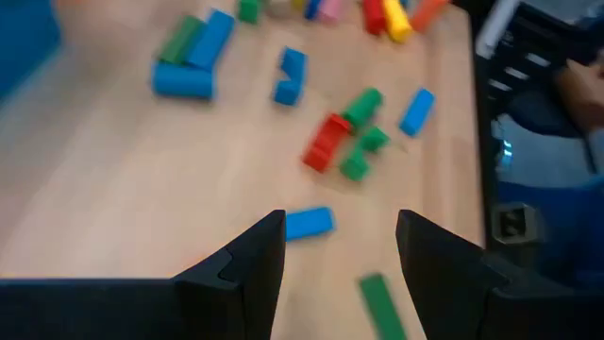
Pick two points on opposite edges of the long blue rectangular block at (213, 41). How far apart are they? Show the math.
Actual size ≈ 3.0 cm
Opposite edges: (199, 34), (222, 46)
Size in the image = √((222 − 199)² + (46 − 34)²) = 26 px
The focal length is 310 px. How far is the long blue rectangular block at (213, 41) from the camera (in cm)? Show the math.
Depth = focal length × actual size / size in the image = 310 × 3.0 / 26 = 35.8 cm
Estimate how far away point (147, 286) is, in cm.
3.6
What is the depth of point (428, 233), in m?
0.083
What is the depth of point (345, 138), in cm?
37.6
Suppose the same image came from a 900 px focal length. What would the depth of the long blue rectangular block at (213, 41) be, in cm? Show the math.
Depth = focal length × actual size / size in the image = 900 × 3.0 / 26 = 103.8 cm
